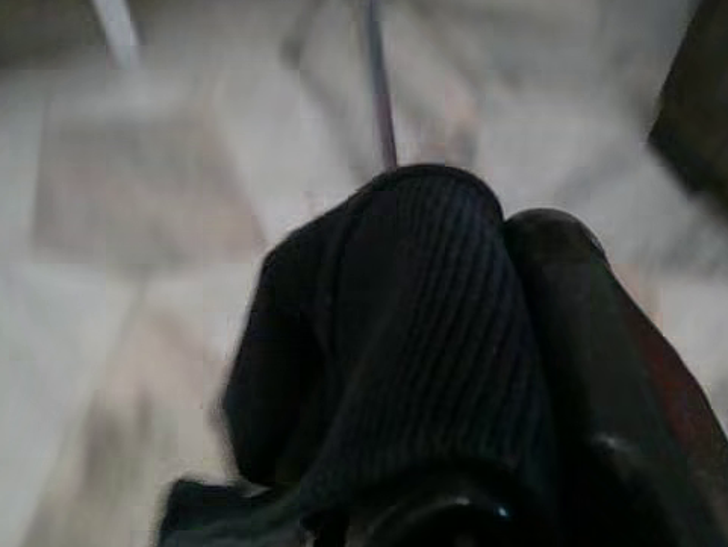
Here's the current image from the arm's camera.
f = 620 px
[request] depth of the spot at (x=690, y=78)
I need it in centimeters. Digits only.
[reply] 80.4
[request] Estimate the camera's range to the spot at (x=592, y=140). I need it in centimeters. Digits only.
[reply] 88.3
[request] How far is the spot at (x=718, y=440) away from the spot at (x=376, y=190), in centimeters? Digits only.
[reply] 4.8
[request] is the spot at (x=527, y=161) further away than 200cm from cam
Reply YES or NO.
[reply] NO
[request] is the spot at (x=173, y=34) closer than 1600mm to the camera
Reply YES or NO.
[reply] YES
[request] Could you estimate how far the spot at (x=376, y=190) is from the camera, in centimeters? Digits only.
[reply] 7.8
